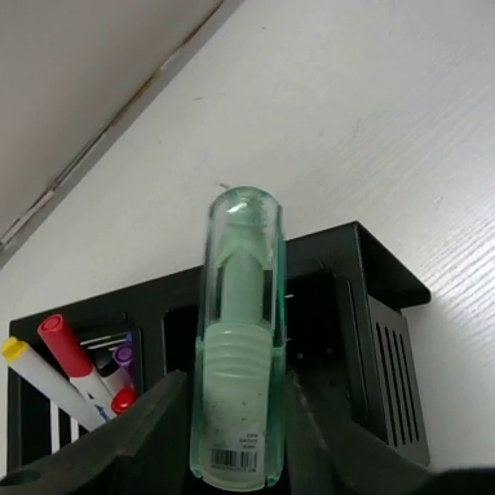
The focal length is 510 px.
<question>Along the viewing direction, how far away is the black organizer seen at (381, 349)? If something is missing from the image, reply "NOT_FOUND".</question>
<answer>18.2 centimeters</answer>
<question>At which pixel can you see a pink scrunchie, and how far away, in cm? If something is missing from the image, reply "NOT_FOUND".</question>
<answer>NOT_FOUND</answer>
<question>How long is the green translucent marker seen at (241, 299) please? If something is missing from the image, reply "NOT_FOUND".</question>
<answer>8.5 centimeters</answer>
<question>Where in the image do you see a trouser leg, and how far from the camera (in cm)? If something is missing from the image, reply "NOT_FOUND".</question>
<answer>NOT_FOUND</answer>
